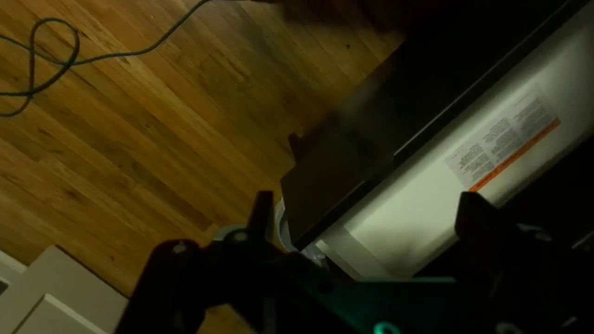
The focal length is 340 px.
**Question:** Tell me how far into the scene the drawer located at <404, 217> sits, measured from the camera.
**Answer:** Looking through the camera, the drawer located at <404, 217> is about 659 mm away.

**Question:** Tell me how far into the scene the spot at <41, 71> sits, measured from the camera.
**Answer:** Looking through the camera, the spot at <41, 71> is about 1174 mm away.

**Question:** Tell me how far into the scene the spot at <68, 49> sits, measured from the camera.
**Answer:** Looking through the camera, the spot at <68, 49> is about 1157 mm away.

**Question:** Tell me how far into the scene the spot at <507, 103> sits, measured from the camera.
**Answer:** Looking through the camera, the spot at <507, 103> is about 603 mm away.

**Question:** Tell me how far into the scene the spot at <108, 121> sits, measured from the camera.
**Answer:** Looking through the camera, the spot at <108, 121> is about 1265 mm away.

